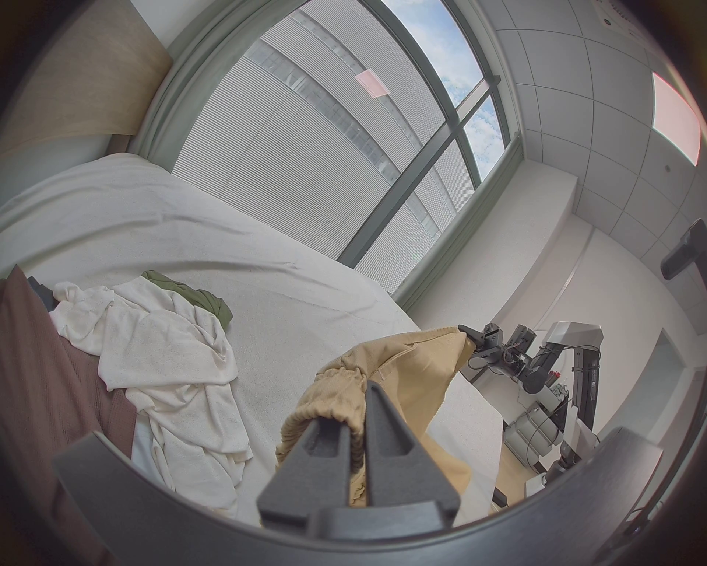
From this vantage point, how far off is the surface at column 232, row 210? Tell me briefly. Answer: About 80.2 cm from the camera.
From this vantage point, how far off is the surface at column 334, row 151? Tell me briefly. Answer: About 107.9 cm from the camera.
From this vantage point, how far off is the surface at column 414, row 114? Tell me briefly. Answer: About 114.2 cm from the camera.
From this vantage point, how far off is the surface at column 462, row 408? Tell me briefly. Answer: About 61.2 cm from the camera.
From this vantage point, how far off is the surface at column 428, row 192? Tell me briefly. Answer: About 153.6 cm from the camera.
